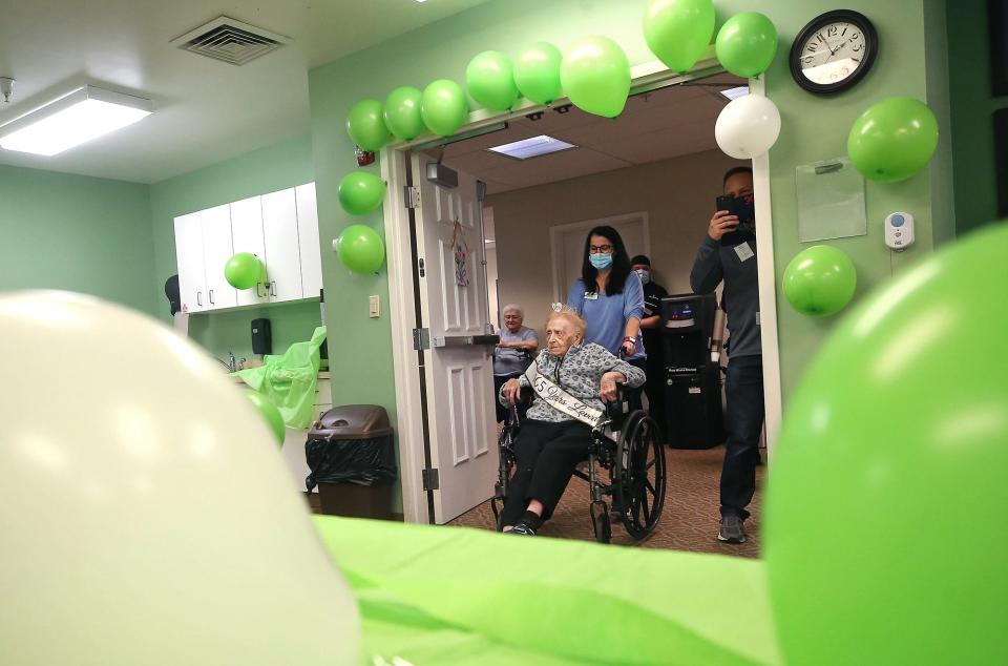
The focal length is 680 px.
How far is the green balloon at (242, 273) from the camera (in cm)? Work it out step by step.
Endpoints: (223, 271), (266, 271)
Actual size ≈ 30.7 cm
Apparent size = 266 - 223 = 43 px
Distance = focal length × actual size / apparent size = 680 × 30.7 / 43 = 485.5 cm
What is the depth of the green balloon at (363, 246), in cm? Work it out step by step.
Endpoints: (335, 249), (385, 249)
Actual size ≈ 25.7 cm
Apparent size = 385 - 335 = 50 px
Distance = focal length × actual size / apparent size = 680 × 25.7 / 50 = 349.5 cm
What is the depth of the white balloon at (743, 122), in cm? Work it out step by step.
Endpoints: (714, 126), (781, 126)
Actual size ≈ 23.7 cm
Apparent size = 781 - 714 = 67 px
Distance = focal length × actual size / apparent size = 680 × 23.7 / 67 = 240.5 cm
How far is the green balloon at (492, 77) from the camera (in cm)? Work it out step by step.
Endpoints: (493, 50), (493, 112)
Actual size ≈ 26.7 cm
Apparent size = 112 - 50 = 62 px
Distance = focal length × actual size / apparent size = 680 × 26.7 / 62 = 292.8 cm
